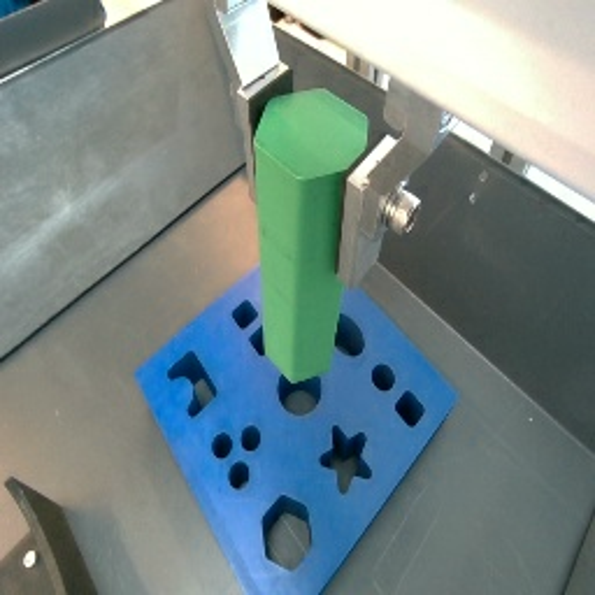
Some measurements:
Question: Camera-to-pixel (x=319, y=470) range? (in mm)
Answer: 317

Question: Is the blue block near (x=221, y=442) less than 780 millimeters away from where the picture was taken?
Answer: Yes

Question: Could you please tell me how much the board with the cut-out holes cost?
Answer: Can't tell from the photo.

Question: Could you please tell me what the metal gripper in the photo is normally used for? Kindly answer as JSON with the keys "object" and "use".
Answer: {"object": "metal gripper", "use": "grasping and holding objects"}

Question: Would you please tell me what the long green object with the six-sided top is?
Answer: It is a green hexagonal peg.

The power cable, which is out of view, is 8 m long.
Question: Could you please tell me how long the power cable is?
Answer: 8 m

